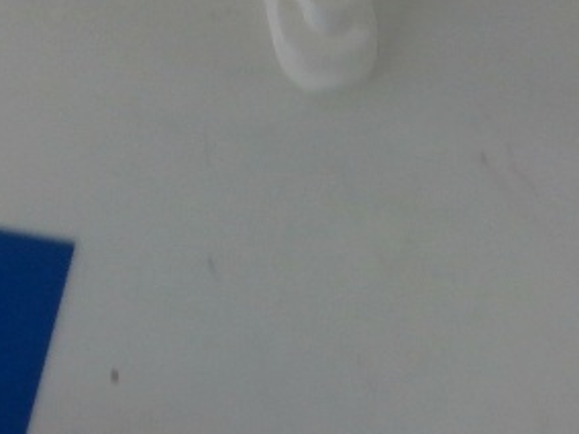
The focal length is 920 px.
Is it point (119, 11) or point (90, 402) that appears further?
point (119, 11)

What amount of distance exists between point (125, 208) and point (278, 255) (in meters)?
0.07

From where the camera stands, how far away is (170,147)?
1.377 ft

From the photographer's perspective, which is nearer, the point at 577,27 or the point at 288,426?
the point at 288,426

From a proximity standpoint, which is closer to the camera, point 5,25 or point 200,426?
point 200,426

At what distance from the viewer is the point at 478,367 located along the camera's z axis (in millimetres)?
389

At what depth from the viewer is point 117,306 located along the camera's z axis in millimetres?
398

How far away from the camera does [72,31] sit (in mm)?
436

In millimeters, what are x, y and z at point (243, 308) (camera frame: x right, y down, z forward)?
(-20, 40, 398)

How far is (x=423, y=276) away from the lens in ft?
1.32

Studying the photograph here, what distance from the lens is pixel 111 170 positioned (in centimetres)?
41.7

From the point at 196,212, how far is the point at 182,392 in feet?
0.26

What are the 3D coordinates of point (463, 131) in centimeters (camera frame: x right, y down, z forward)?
(8.0, -3.9, 42.1)

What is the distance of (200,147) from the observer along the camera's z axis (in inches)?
16.51

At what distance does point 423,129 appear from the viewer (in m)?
0.42

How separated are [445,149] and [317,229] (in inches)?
2.75

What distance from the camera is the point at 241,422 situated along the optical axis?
15.08 inches

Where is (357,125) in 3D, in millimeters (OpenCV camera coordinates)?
(31, -42, 422)

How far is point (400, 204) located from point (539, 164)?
0.219ft

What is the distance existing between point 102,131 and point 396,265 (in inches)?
5.71

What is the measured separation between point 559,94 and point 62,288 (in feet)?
0.79
